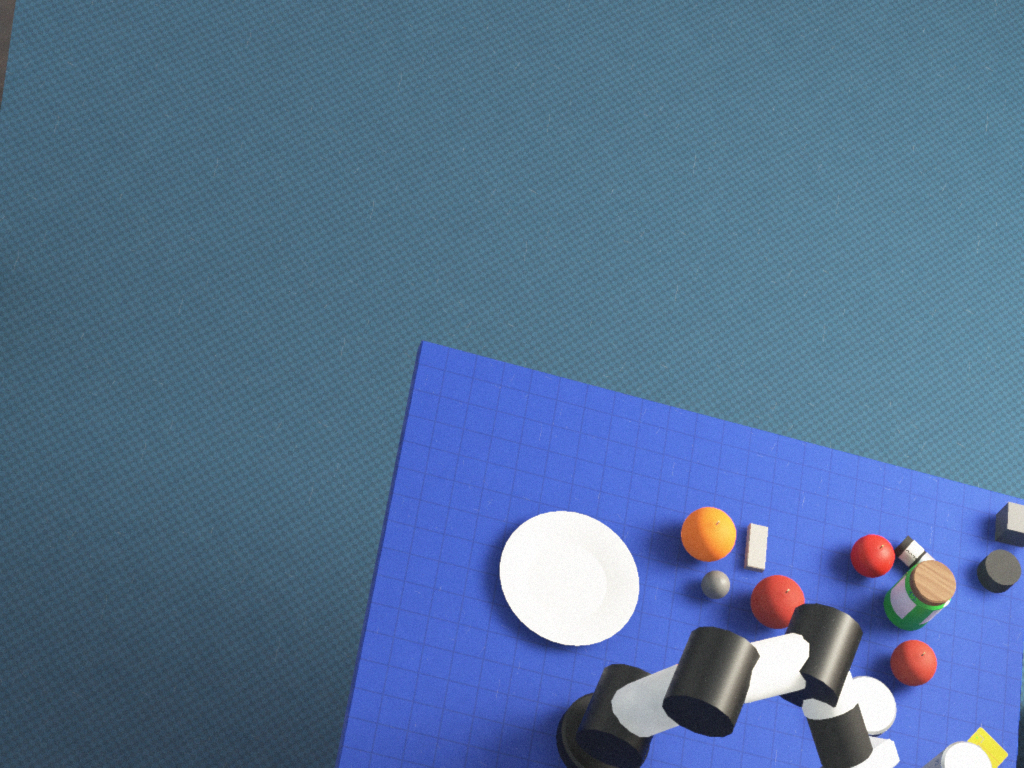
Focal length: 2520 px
**The ball at pixel 715,584 to the block at pixel 756,548, how far?**
approx. 0.10 m

**Please tell me the depth of the block at pixel 756,548 as seen from the camera.**
approx. 3.54 m

**How far does the cap at pixel 999,571 lie from the point of view of this shot?**
approx. 3.60 m

**Need depth of the battery at pixel 911,552 from the camera.**
approx. 3.58 m

**Order the point at 605,742 and the point at 651,173 by distance to the camera: which is closest?**
the point at 605,742

**distance camera the ball at pixel 715,584**
approx. 3.47 m

**Checking: how far is the point at 581,767 from my camera right now?**
approx. 3.30 m

**Tell which is farther away: the point at 940,468 or the point at 856,558.**
the point at 940,468

